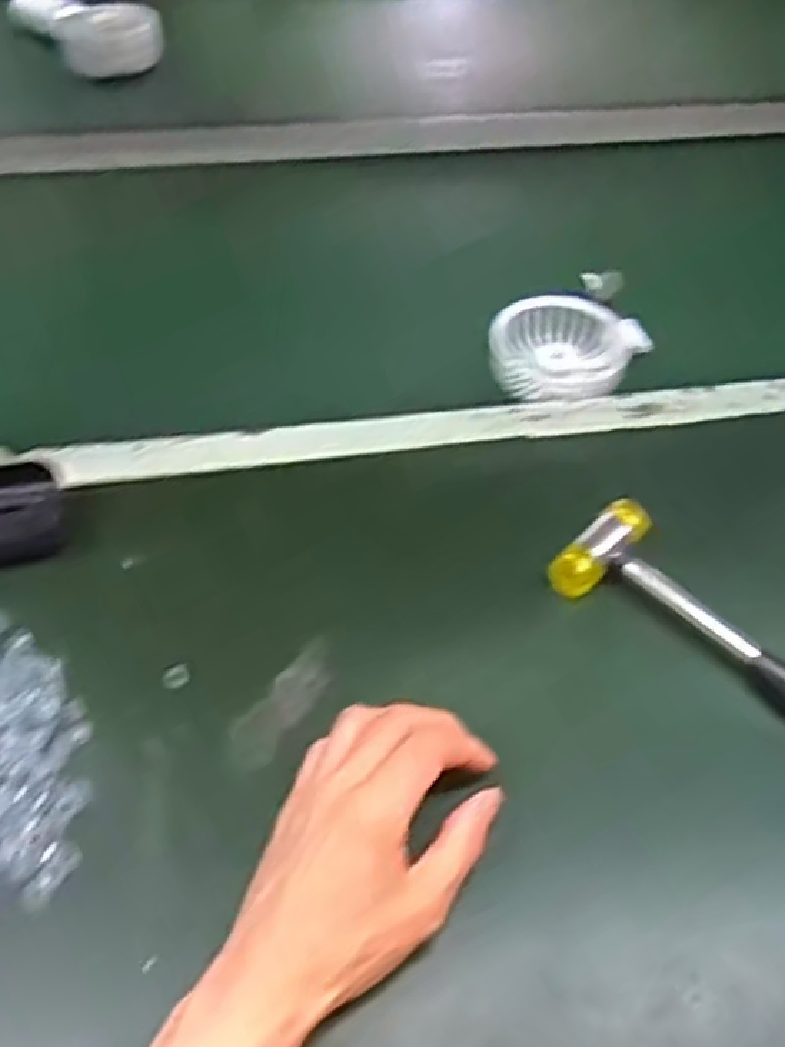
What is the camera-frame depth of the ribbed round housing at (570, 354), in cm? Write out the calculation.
Edge pixels: (488, 350), (653, 345)
Physical size parallel to the image plane ≈ 11.5 cm
Size in the image = √((653 − 488)² + (350 − 345)²) = 165 px
Focal length ≈ 920 px
Distance = focal length × physical size ÷ size in the image = 920 × 11.5 ÷ 165 = 64.1 cm
